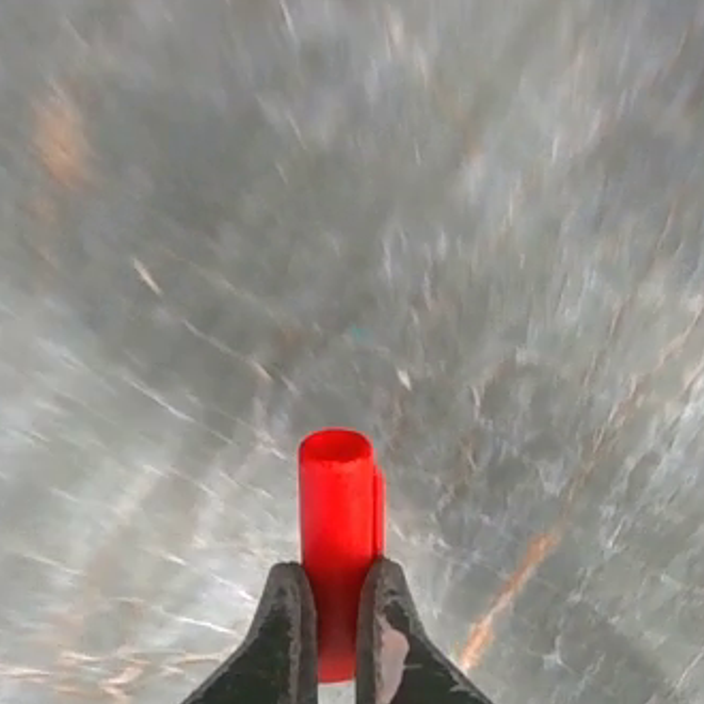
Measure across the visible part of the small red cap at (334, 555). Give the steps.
Actual size: about 1.2 cm
Edges: (301, 555), (380, 555)
Apparent size = 380 - 301 = 79 px
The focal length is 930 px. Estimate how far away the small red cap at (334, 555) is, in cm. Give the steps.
Distance from the camera = focal length * actual size / apparent size = 930 * 1.2 / 79 = 14.1 cm
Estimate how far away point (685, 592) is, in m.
0.278
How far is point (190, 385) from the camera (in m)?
0.243
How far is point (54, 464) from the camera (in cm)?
24.7
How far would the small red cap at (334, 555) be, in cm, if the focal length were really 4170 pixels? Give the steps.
Distance from the camera = focal length * actual size / apparent size = 4170 * 1.2 / 79 = 63.3 cm
